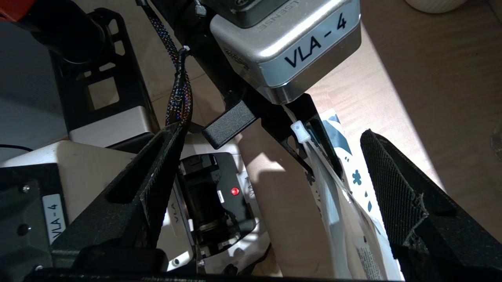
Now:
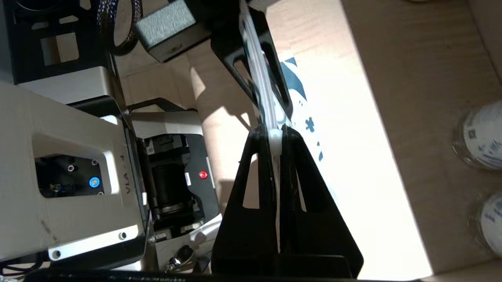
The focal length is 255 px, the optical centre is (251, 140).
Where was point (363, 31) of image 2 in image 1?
[388, 49]
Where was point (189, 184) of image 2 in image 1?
[222, 201]
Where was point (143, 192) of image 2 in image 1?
[189, 219]
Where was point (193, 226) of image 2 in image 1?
[229, 242]
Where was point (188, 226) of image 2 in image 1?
[225, 242]
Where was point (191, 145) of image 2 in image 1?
[220, 163]
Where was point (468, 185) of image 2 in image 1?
out of view
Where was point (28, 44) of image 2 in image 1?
[75, 93]
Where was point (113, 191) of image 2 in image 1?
[165, 222]
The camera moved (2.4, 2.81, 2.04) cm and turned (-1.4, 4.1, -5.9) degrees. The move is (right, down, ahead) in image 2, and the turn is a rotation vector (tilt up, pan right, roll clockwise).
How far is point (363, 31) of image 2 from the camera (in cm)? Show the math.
Match in image 1: (388, 49)
Lens distortion: small
Without the rotation = (388, 49) rotated by (1.4, -4.1, 5.9) degrees = (375, 59)
Parallax in y = 59 - 31 = 28 px
Pixels from centre = 59 - 140 = -81 px
Depth = (focal length * move down - pixels from centre * move ahead) / parallax = (255 * 2.81 - (-81) * 2.04) / 28 = (716.55 - (-165.24)) / 28 = 881.79 / 28 = 31.5 cm
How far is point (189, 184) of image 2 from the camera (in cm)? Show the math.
Match in image 1: (222, 201)
Lens distortion: small
Without the rotation = (222, 201) rotated by (1.4, -4.1, 5.9) degrees = (198, 191)
Parallax in x = 198 - 189 = 9 px, too small to triangulate
Depth ~ 84.0 cm
